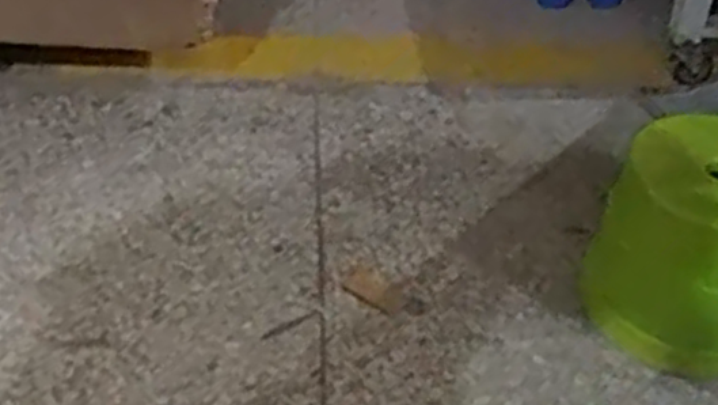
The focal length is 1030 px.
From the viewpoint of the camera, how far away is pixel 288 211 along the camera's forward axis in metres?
1.703

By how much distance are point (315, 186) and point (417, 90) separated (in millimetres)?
392

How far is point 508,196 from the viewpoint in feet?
5.568

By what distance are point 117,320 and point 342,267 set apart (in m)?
0.347

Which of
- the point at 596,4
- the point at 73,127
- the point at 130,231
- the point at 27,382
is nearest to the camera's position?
the point at 27,382

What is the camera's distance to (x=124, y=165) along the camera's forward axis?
70.65 inches

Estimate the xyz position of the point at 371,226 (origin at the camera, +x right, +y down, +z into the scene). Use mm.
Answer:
(20, 39, 1693)

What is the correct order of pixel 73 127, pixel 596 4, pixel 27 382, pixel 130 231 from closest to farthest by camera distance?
pixel 27 382 → pixel 130 231 → pixel 73 127 → pixel 596 4

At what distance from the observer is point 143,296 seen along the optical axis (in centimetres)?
152.1

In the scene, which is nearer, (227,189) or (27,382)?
(27,382)

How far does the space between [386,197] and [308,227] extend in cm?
14.8

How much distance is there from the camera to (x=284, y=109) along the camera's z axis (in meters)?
1.995

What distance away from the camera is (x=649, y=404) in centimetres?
139.8

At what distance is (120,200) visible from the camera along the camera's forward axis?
5.613 ft

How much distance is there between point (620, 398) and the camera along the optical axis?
1404mm

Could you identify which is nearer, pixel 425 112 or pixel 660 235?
pixel 660 235

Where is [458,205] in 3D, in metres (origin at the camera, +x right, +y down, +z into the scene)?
(0.168, 0.006, 1.737)

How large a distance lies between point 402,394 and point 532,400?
0.184m

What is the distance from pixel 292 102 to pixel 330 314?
606 mm

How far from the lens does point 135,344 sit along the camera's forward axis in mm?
1453

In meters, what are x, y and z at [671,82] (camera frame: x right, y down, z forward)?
(0.654, -0.251, 2.111)

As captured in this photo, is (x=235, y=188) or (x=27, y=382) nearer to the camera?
(x=27, y=382)

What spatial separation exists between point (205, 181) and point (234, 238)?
0.161 m
